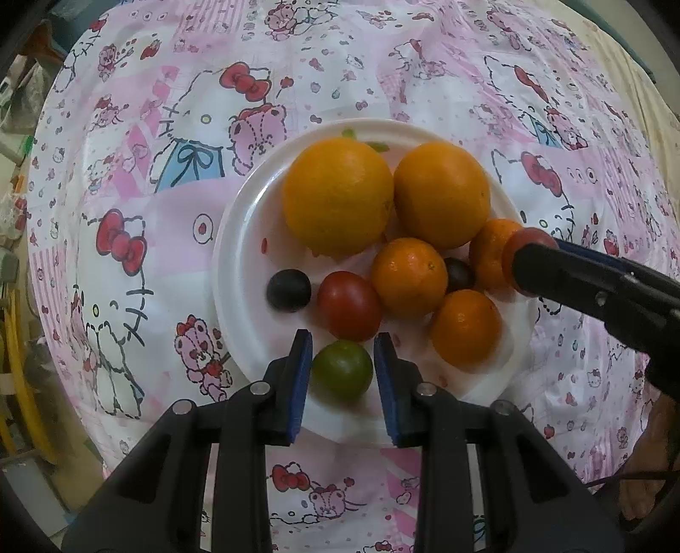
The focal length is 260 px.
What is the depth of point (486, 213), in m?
0.131
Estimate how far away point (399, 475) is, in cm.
13.2
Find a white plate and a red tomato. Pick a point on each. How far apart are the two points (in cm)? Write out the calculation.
White plate: at (258, 333), depth ≈ 12.6 cm
Red tomato: at (350, 309), depth ≈ 12.7 cm
Offset in the image plane ≈ 4.8 cm
Depth offset = 12.7 − 12.6 = 0.1 cm
Total distance = √(offset in the image plane² + depth offset²) = √(4.8² + 0.1²) = 4.8 cm
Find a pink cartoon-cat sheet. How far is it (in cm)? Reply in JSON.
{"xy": [168, 100], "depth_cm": 15.2}
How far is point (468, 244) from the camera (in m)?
0.155
